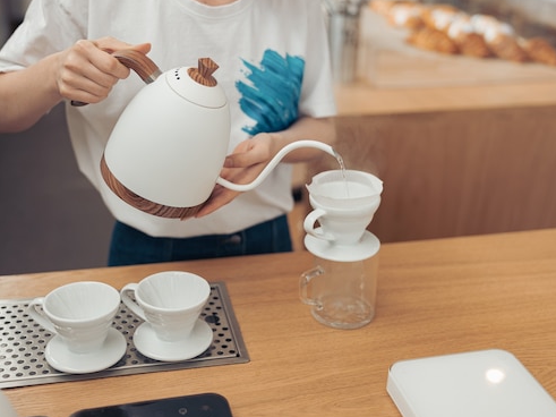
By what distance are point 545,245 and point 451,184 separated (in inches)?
39.4

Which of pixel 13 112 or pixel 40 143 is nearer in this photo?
pixel 13 112

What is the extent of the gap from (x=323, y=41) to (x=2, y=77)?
529 millimetres

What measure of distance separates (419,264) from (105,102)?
1.90 ft

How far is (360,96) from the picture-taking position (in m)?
2.26

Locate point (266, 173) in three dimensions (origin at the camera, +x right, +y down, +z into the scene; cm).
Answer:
(-2, -5, 99)

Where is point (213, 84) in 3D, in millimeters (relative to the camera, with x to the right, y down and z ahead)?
(-81, -156, 902)

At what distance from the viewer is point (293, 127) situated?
1.22 m

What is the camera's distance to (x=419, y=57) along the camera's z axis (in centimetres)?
254

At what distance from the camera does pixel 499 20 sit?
2.86m

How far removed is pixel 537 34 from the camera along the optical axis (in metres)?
2.75

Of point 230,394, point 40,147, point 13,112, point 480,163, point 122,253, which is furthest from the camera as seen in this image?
point 40,147

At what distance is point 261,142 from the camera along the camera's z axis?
104 centimetres

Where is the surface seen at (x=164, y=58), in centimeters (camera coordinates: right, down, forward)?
(-18, -24, 113)

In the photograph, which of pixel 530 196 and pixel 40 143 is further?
pixel 40 143

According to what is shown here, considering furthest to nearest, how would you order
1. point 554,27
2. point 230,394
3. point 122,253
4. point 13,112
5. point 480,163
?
point 554,27, point 480,163, point 122,253, point 13,112, point 230,394

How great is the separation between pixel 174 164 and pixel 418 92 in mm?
1559

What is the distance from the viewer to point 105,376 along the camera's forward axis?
90 centimetres

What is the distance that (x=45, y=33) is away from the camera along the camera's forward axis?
108cm

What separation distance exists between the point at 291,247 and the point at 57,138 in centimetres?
290

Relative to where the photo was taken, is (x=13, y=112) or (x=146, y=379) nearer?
(x=146, y=379)

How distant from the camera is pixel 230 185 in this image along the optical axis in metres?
1.00

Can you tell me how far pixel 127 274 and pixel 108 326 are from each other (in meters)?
0.23
